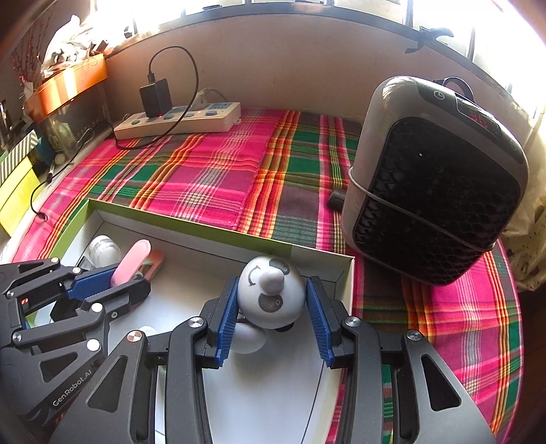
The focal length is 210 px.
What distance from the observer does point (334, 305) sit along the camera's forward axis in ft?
0.296

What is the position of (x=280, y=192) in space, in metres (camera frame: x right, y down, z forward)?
(0.009, -0.035, 0.199)

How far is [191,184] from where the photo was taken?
206 millimetres

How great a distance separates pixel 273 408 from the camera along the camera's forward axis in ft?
0.294

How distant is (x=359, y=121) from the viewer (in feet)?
1.068

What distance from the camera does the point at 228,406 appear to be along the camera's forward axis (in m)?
0.090

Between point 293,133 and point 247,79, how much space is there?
0.521ft

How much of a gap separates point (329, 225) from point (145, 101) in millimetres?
358

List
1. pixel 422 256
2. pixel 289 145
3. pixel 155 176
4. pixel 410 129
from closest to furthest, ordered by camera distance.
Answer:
pixel 410 129 < pixel 422 256 < pixel 155 176 < pixel 289 145

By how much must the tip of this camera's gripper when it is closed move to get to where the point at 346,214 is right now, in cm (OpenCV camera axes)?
(5.1, -4.6, 1.0)

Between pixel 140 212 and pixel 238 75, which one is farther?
pixel 238 75

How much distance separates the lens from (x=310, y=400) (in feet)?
0.301

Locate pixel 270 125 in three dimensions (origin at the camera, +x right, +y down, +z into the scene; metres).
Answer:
(-0.002, -0.160, 0.299)

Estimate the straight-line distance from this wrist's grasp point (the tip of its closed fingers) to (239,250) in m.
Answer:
0.032

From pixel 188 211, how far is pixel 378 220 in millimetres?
155

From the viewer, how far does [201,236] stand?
0.137 meters

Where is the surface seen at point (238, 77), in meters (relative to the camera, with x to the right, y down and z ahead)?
(-0.062, -0.281, 0.313)

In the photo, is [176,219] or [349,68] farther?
[349,68]

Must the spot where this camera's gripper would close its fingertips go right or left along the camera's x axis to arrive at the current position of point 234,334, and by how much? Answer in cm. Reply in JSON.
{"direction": "left", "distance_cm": 2.0}

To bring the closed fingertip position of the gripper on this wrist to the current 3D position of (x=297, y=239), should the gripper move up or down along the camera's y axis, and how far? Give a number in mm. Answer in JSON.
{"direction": "up", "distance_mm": 28}

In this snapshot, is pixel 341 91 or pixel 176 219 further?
pixel 341 91

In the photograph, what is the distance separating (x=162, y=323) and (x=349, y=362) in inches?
4.67

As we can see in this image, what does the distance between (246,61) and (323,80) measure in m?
0.140

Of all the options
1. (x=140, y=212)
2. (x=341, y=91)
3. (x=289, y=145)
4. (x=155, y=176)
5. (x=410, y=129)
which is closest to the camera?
(x=410, y=129)

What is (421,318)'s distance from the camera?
0.388ft

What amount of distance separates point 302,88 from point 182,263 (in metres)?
0.342

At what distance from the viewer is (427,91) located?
2.44 inches
